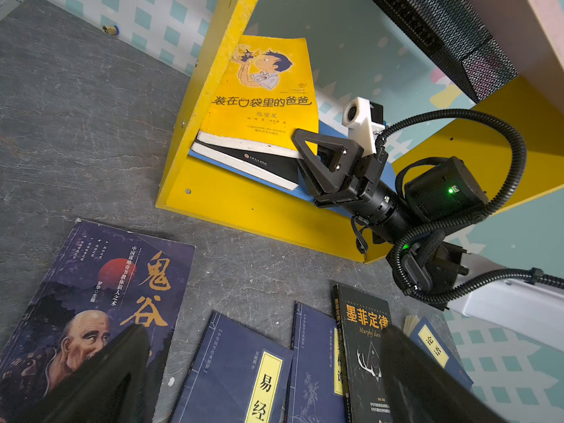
- sideways and up-down fingertip shift to the black book seen at (249, 161): 12 millimetres left and 3 millimetres up.
- the black book seen at (249, 161) ahead of fingertips along the gripper's pointing direction: 217 millimetres.
